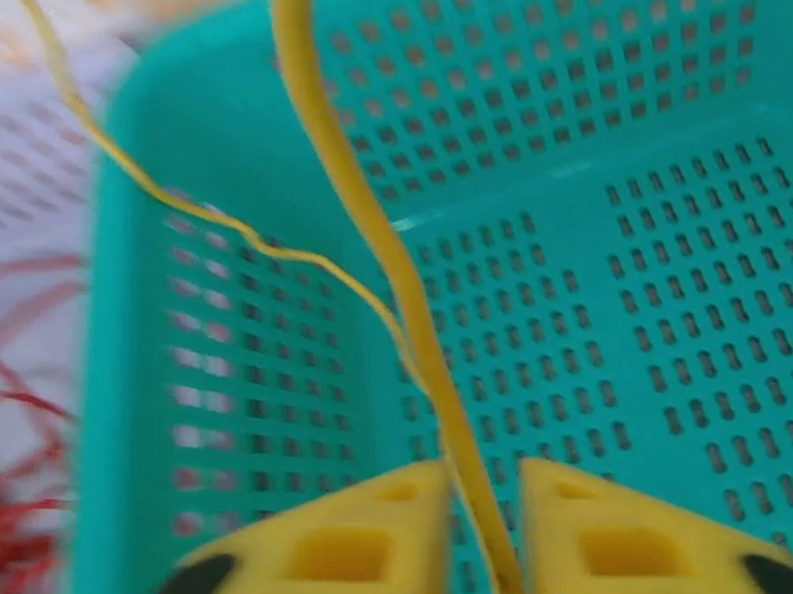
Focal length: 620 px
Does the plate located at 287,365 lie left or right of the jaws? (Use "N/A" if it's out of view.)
N/A

how far left or right do the fingers have to go to be in line with the teal basket located at 733,278
(Use "N/A" if it's out of view.)
90 mm to the right, approximately.

